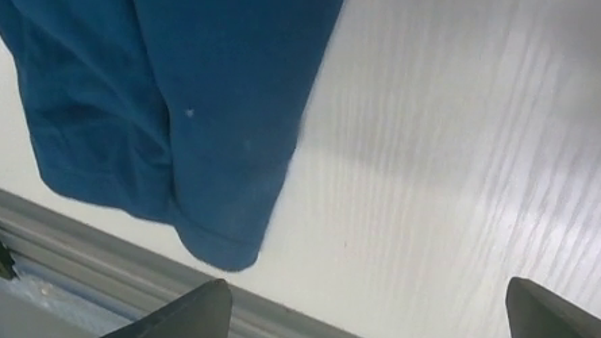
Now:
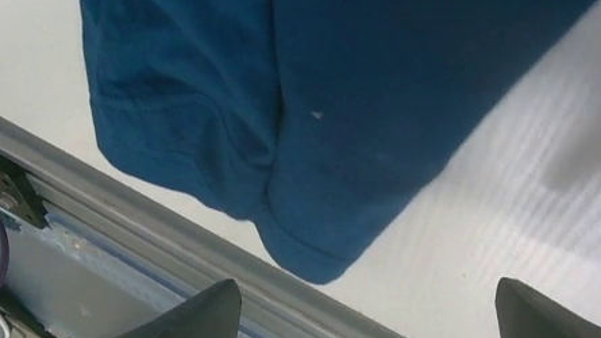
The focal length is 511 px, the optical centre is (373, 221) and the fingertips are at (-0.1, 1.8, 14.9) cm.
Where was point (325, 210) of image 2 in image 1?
[219, 197]
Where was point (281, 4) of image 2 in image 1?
[146, 30]
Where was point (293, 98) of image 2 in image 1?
[171, 102]
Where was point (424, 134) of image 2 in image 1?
[271, 114]
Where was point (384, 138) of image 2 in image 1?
[243, 124]
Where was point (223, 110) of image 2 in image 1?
[128, 125]
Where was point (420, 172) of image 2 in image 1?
[280, 147]
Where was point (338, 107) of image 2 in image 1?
[203, 102]
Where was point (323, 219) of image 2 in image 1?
[221, 207]
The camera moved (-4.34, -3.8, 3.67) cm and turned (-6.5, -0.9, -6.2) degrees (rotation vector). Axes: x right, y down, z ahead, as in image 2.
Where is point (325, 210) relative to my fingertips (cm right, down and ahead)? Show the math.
In image 1: (219, 197)
Lens distortion: small
Corrected for the turn = (219, 197) rotated by (6.5, 0.9, 6.2) degrees = (232, 122)
Disparity in x = 232 − 325 = -93 px
Pixels from centre = 232 − 373 = -141 px
Depth = (focal length × move right − pixels from centre × move ahead) / disparity = (511 × (-4.34) − (-141) × 3.67) / (-93) = (-2217.74 − (-517.47)) / (-93) = -1700.27 / (-93) = 18.3 cm
Right of the camera = (x − centre x) × depth / focal length = (325 − 373) × 18.3 / 511 = -1.7 cm
Down from the camera = (y − centre y) × depth / focal length = (210 − 221) × 18.3 / 511 = -0.4 cm
From the fingertips = (right, down, depth) − fingertips = (-1.7, -0.4, 18.3) − (-0.1, 1.8, 14.9) = (-1.6, -2.2, 3.4) cm
Would closing now pinch that exact spot? no
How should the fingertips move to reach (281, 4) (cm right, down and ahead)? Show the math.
In image 1: (146, 30)
Lens distortion: small
Corrected for the turn = (146, 30) rotated by (6.5, 0.9, 6.2) degrees = (170, -62)
Disparity in x = 170 − 281 = -111 px
Pixels from centre = 170 − 373 = -203 px
Depth = (focal length × move right − pixels from centre × move ahead) / disparity = (511 × (-4.34) − (-203) × 3.67) / (-111) = (-2217.74 − (-745.01)) / (-111) = -1472.73 / (-111) = 13.3 cm
Right of the camera = (x − centre x) × depth / focal length = (281 − 373) × 13.3 / 511 = -2.4 cm
Down from the camera = (y − centre y) × depth / focal length = (4 − 221) × 13.3 / 511 = -5.6 cm
From the fingertips = (right, down, depth) − fingertips = (-2.4, -5.6, 13.3) − (-0.1, 1.8, 14.9) = (-2.3, -7.4, -1.6) cm
Would closing now pinch that exact spot? no
